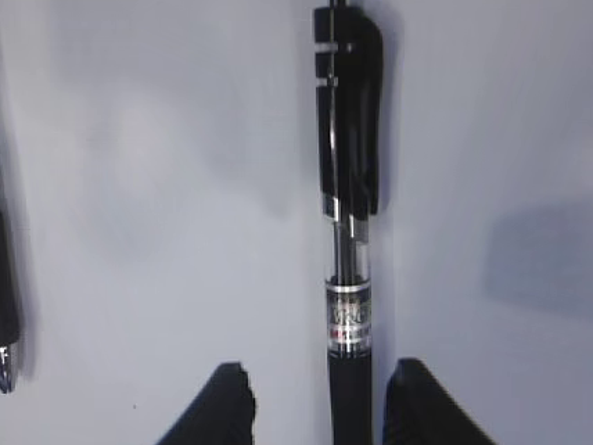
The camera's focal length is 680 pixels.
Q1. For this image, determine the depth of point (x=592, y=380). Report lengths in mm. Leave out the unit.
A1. 171

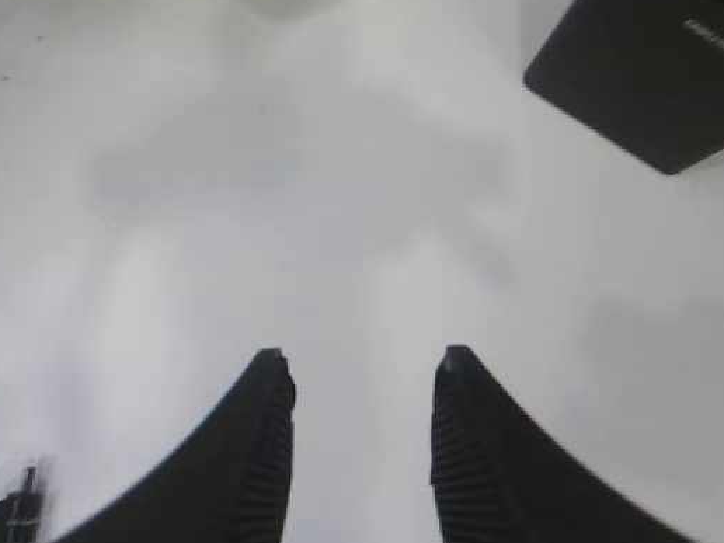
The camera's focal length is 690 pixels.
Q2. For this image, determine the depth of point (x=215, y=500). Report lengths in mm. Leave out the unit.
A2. 75

